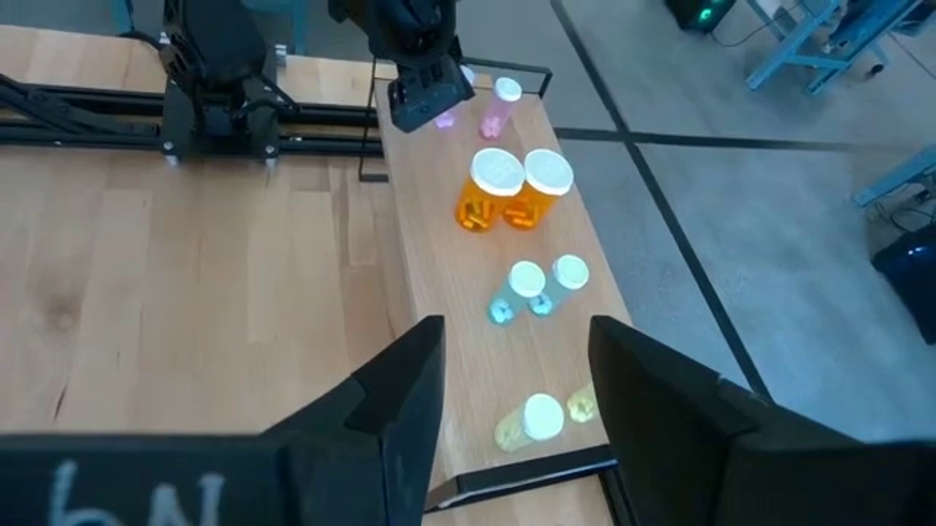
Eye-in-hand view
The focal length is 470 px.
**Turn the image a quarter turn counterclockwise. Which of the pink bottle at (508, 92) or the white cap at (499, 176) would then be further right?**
the white cap

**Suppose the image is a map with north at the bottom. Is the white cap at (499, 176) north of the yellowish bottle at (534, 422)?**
no

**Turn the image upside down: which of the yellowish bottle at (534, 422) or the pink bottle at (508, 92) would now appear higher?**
the yellowish bottle

